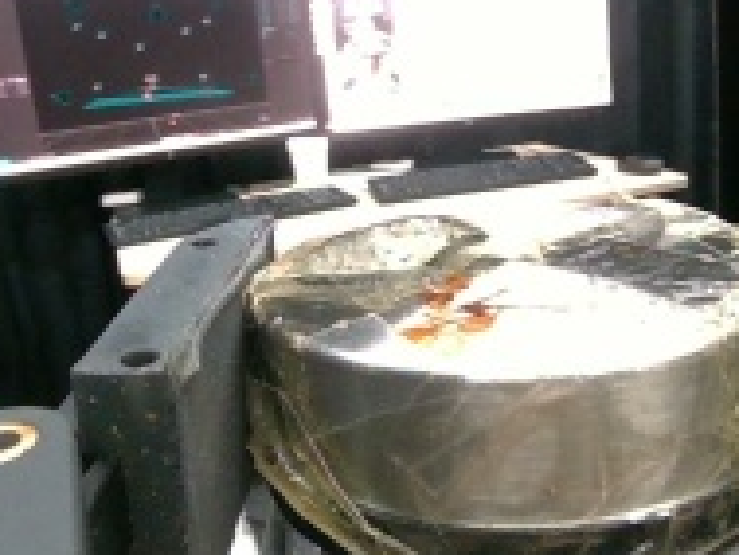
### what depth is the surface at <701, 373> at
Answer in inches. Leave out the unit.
2.7

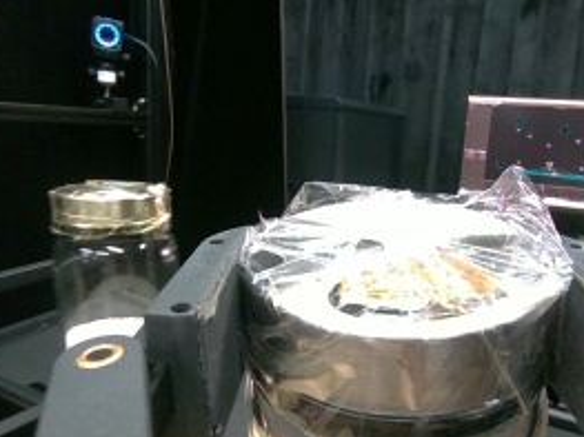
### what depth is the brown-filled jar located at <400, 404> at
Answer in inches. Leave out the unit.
2.7

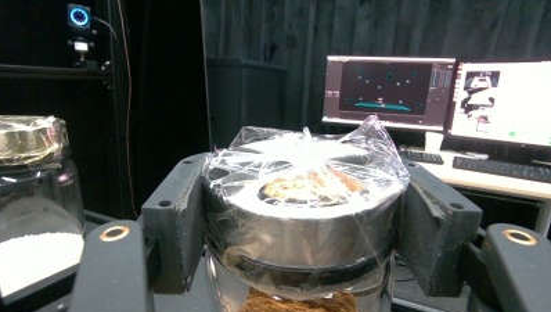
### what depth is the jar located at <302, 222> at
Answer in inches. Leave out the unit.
2.7

